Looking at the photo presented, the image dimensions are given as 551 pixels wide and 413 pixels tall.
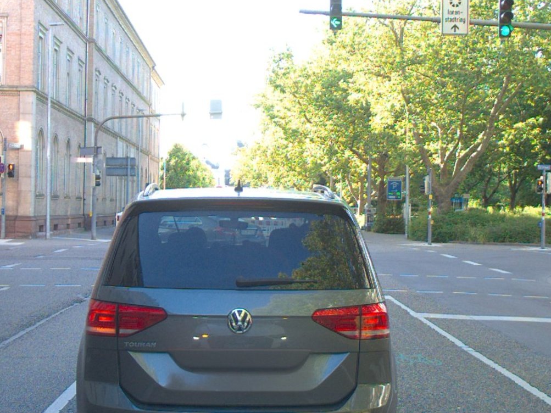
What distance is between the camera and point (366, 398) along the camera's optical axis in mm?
4427

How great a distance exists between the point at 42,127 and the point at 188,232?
35390 millimetres

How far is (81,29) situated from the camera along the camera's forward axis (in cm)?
4764

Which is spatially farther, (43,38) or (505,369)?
(43,38)

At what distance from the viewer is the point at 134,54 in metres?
67.3

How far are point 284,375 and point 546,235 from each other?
38395 millimetres

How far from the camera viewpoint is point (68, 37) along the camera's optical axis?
144 ft

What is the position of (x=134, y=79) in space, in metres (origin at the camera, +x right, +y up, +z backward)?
(-10.85, 9.28, -68.00)

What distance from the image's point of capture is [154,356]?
4393 millimetres

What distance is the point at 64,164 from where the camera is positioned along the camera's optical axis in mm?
43003

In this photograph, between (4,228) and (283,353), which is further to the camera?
(4,228)

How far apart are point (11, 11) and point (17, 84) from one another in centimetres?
290

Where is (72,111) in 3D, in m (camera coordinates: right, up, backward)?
(-10.22, 4.54, -44.23)

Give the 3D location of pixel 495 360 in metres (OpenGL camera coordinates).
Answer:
(2.30, -1.54, -9.37)

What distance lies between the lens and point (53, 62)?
40.2m

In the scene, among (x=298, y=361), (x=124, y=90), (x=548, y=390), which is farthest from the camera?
(x=124, y=90)

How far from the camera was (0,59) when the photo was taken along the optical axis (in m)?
36.9

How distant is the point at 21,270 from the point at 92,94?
29.5 metres

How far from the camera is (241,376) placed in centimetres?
434

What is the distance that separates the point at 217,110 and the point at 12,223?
1043 cm

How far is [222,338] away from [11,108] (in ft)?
112

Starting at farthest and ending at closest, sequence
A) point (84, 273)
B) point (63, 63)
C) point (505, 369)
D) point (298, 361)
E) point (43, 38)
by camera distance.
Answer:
point (63, 63)
point (43, 38)
point (84, 273)
point (505, 369)
point (298, 361)
